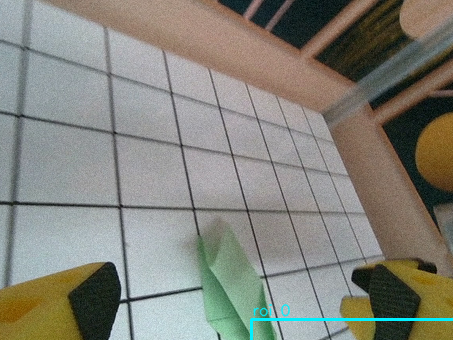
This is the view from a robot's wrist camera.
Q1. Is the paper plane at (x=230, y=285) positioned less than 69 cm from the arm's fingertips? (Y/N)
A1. Y.

